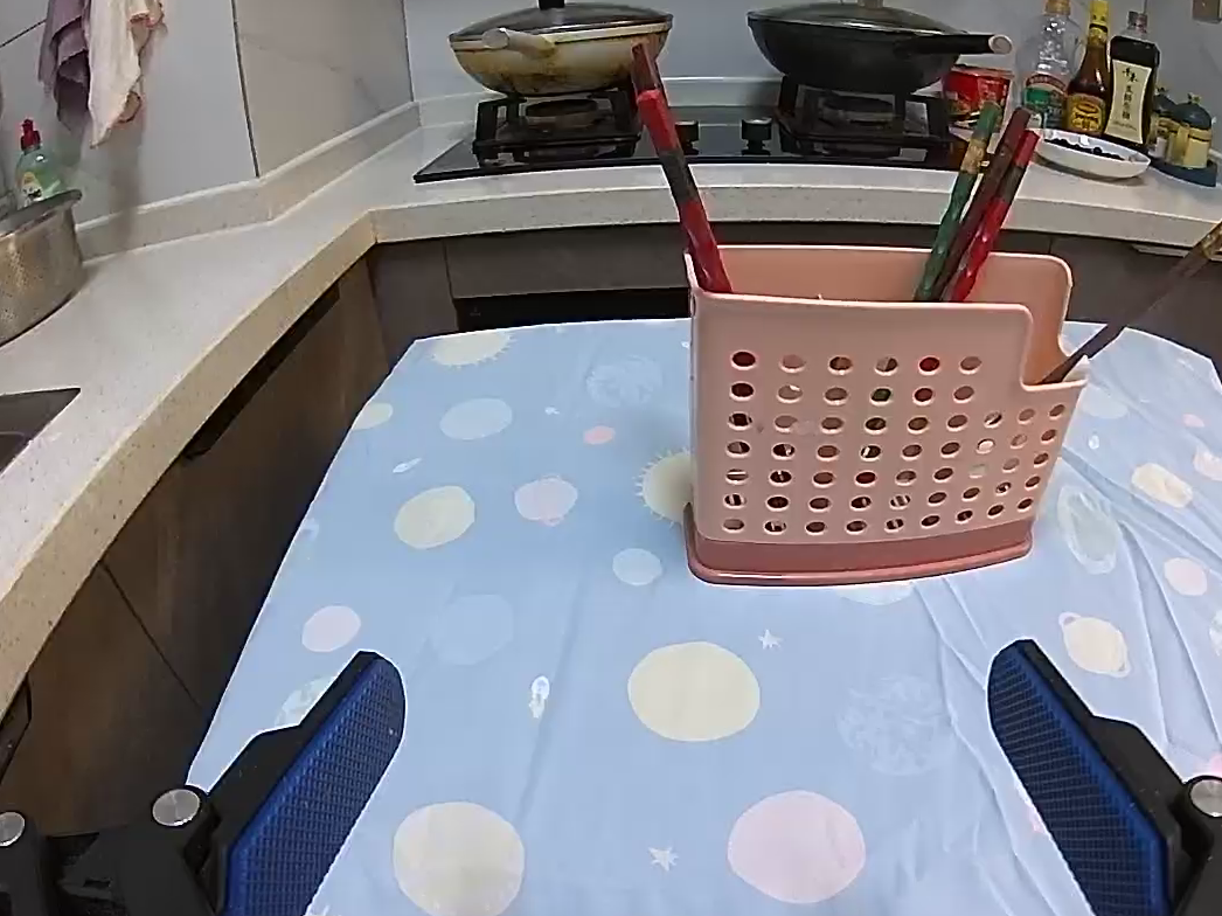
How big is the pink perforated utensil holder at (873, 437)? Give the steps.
Actual span ≈ 15.9 cm
Edges: (882, 580), (889, 248)
Span in pixels = sqrt((889 - 882)^2 + (580 - 248)^2) = 332 px
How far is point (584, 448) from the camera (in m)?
0.43
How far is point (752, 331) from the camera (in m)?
0.27
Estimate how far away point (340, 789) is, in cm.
8.6
